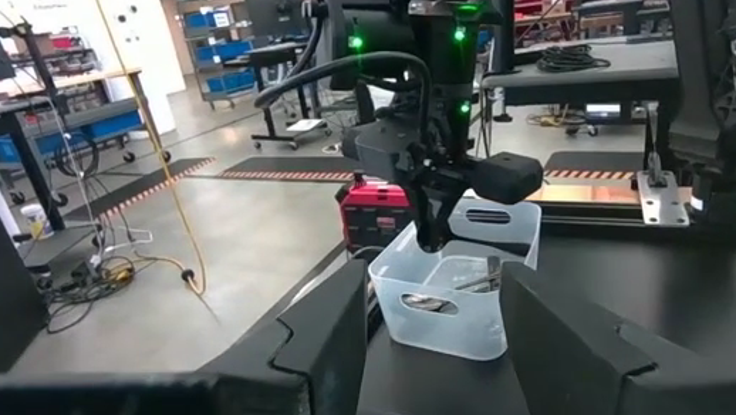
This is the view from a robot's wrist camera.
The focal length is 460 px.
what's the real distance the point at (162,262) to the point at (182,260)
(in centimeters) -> About 12.2 centimeters apart.
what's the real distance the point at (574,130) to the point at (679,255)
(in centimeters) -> About 331.4 centimeters apart.
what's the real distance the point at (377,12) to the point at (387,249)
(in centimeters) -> About 24.5 centimeters apart.
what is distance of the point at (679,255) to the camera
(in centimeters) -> Its depth is about 51.2 centimeters.
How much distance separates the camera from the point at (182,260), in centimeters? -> I'd say 264.1 centimeters.
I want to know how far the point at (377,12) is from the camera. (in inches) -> Roughly 13.3 inches.
